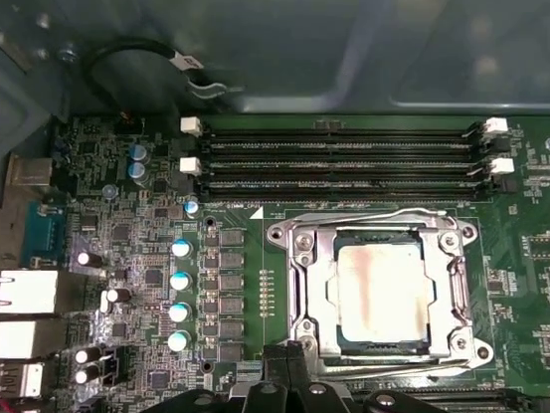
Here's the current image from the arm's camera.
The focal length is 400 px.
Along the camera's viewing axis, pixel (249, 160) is 19.7 cm out.
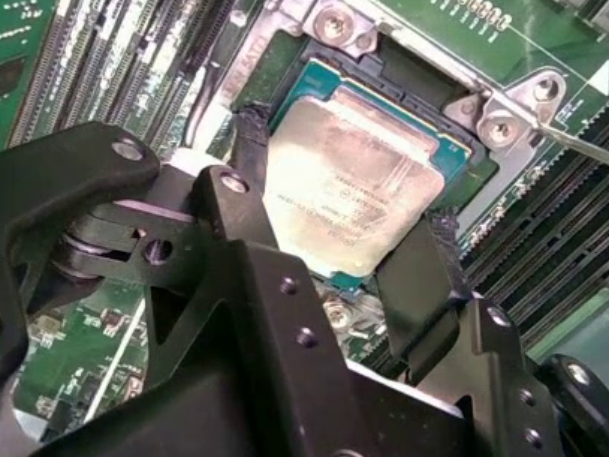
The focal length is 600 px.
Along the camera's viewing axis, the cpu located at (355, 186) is 14.5 cm out.
